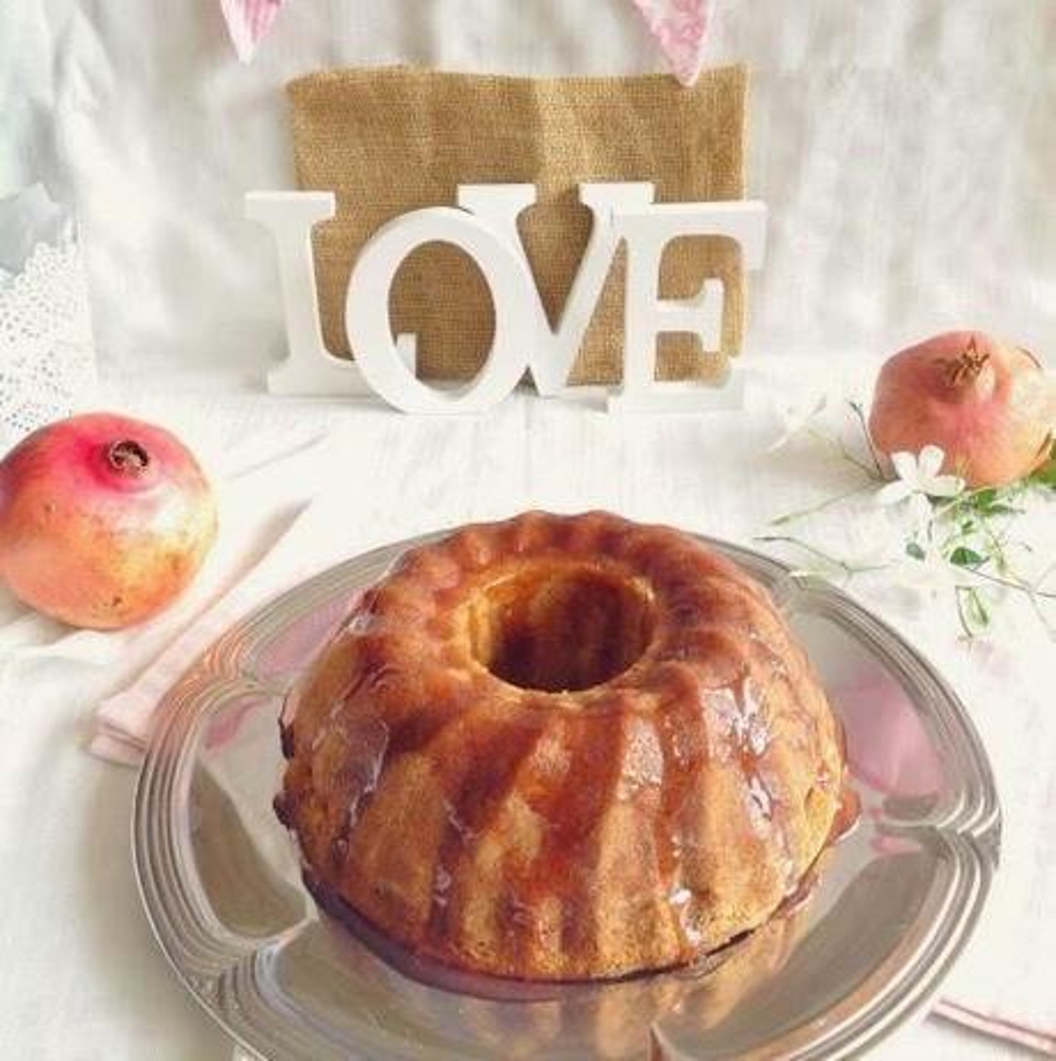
The real-world width of the glazed bundt cake at [561, 752] is close to 0.24 m.
In the depth comparison of the letter v and the glazed bundt cake at [561, 752], the closer one is the glazed bundt cake.
distance from the burlap sack at [519, 145] to the letter o at [379, 324] is roughly 0.13 m
To fit around the letter o, the fingers should spread 0.11 m.
